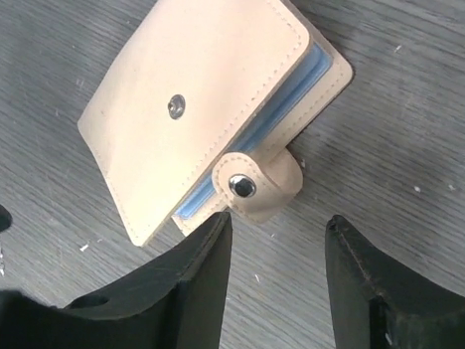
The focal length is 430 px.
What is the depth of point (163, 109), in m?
0.16
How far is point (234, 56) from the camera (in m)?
0.14
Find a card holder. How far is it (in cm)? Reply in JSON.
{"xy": [226, 75], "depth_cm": 14.4}
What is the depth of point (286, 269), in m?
0.18
